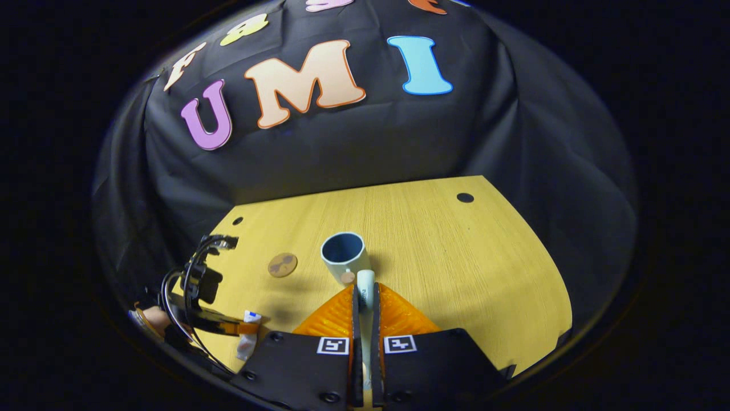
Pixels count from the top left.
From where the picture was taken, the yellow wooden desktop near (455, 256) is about 33.6cm away.
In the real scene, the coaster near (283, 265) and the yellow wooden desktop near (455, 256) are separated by 39.4cm, point to point.
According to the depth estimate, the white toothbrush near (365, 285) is 12.4cm from the camera.
